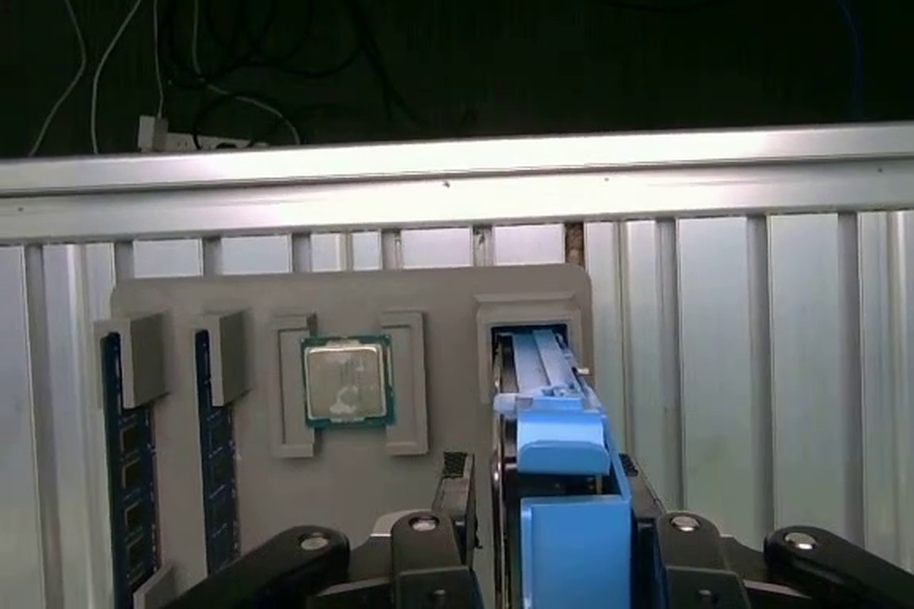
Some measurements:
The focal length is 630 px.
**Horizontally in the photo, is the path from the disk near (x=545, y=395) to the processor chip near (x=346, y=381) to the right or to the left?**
left

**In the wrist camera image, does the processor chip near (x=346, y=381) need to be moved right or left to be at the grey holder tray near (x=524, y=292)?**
right

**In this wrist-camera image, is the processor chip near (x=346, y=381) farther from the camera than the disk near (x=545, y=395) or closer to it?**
farther

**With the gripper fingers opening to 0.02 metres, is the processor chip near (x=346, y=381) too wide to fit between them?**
Yes.

